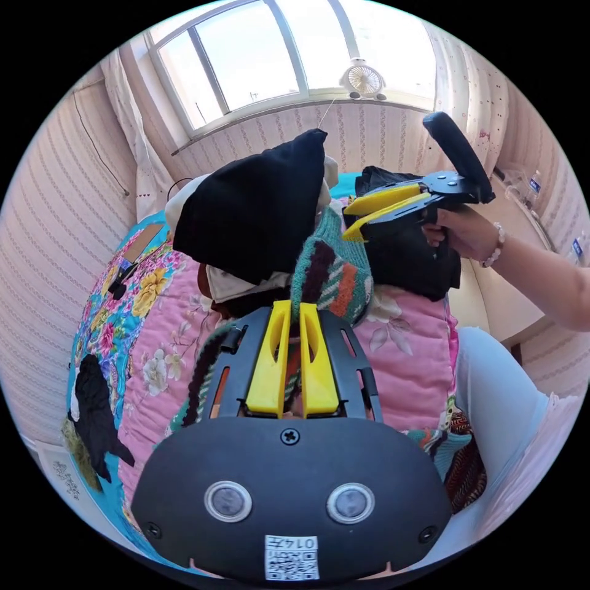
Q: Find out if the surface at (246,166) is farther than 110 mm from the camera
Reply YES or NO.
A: YES
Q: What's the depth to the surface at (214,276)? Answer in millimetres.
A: I'd say 325 mm.
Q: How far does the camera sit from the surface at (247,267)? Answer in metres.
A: Depth: 0.274 m.
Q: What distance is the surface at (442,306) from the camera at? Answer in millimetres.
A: Roughly 334 mm from the viewpoint.
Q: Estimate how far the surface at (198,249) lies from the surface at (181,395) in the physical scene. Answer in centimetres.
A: Around 34.9 cm, point to point.
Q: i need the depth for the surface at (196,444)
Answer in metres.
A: Depth: 0.040 m.
